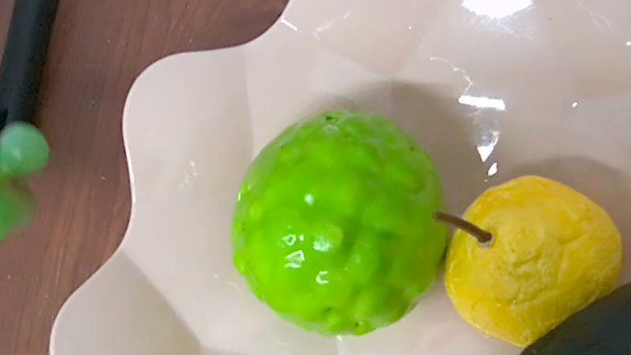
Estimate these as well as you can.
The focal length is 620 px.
### If the photo were rotated 180 degrees, would the yellow lemon be to the left or right of the bumpy lime-green ball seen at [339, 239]?
left

### If you extend the line from the yellow lemon through the bumpy lime-green ball beyond the bumpy lime-green ball, does it keep heading left or right horizontally?
left

